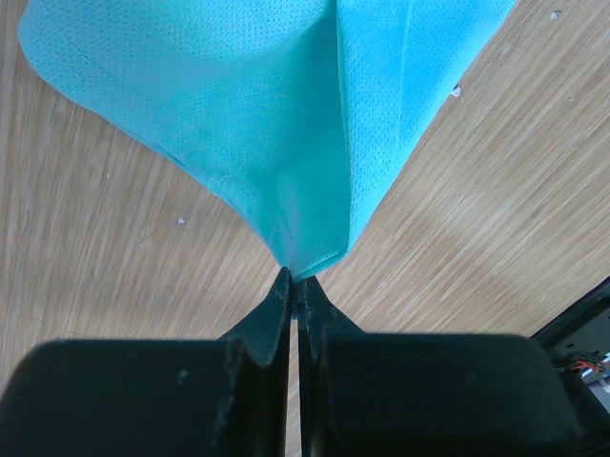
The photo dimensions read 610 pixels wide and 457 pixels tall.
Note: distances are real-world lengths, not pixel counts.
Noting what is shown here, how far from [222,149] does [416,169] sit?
0.309 ft

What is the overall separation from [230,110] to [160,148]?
0.104 feet

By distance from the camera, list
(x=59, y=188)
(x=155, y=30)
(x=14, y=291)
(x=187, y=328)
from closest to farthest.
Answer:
(x=155, y=30) → (x=59, y=188) → (x=14, y=291) → (x=187, y=328)

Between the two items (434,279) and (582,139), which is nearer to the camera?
(582,139)

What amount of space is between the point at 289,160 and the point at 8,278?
152 millimetres

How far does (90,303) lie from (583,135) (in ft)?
0.901

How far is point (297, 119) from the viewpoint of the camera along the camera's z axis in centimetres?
15.1

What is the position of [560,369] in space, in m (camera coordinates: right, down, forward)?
(0.222, 0.121, 0.322)

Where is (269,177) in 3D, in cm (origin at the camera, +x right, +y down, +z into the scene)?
(-1.6, -2.3, 15.9)

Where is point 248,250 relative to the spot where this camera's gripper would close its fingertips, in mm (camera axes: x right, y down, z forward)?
(-27, -7, 49)

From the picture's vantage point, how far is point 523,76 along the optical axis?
0.163 metres

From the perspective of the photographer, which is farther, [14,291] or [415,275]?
[415,275]

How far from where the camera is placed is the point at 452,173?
190 mm

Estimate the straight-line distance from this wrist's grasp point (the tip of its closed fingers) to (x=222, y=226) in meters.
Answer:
0.056

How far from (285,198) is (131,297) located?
0.373 ft

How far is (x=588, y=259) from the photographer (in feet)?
0.841

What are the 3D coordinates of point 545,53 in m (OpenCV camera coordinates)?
(0.102, -0.075, 0.158)

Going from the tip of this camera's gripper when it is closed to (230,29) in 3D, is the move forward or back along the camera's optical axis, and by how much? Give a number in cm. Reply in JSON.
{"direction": "back", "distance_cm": 2.3}

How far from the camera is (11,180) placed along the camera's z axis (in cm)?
15.3

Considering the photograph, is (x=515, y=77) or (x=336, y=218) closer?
(x=336, y=218)

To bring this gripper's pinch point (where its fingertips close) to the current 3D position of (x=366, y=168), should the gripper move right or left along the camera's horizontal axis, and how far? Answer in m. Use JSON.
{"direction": "right", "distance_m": 0.023}

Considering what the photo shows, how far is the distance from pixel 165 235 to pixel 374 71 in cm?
12.3

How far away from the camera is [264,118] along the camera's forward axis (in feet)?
0.494

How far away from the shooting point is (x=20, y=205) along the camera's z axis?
6.31 inches

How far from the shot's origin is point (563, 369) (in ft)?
1.056

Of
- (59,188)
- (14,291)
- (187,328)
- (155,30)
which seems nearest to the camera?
(155,30)

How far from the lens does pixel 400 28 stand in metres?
0.134
